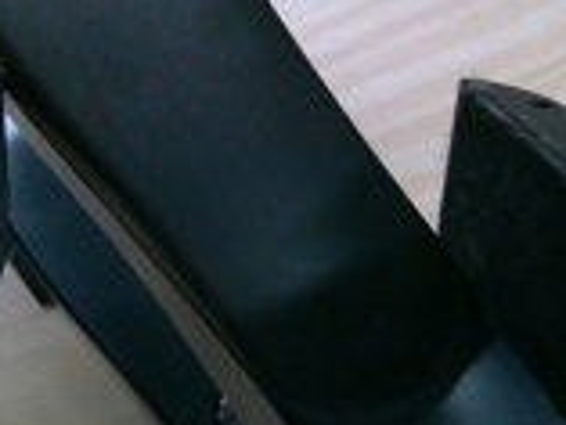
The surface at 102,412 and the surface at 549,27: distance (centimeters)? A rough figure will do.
It's about 15 cm.

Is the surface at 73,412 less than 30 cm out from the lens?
Yes.

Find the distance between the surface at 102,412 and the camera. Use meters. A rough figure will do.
Looks like 0.17 m.

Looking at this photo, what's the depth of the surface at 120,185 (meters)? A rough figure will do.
Estimated at 0.10 m.

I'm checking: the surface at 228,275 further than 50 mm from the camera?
Yes.

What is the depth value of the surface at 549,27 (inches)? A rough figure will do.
About 9 in.

